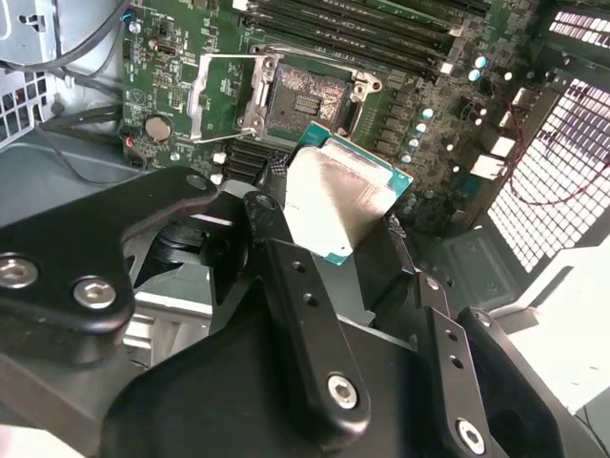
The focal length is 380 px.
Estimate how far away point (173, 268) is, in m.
0.100
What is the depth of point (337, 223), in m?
0.151
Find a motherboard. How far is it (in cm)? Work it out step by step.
Position in the image: (230, 78)
Edge pixels: (124, 117), (501, 117)
Size in pixels = 501 − 124 = 377 px
Real size ≈ 30.1 cm
Depth = focal length × real size ÷ size in pixels = 380 × 30.1 ÷ 377 = 30.3 cm
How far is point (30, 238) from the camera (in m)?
0.064
